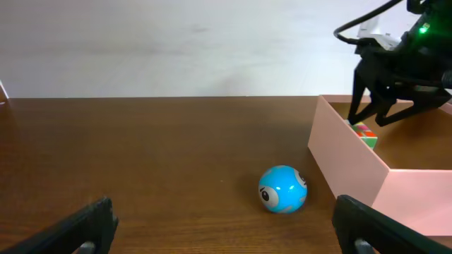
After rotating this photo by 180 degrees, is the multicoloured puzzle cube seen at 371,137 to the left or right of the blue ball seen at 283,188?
left
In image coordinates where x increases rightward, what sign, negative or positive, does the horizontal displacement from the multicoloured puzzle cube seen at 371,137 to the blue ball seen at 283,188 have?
negative
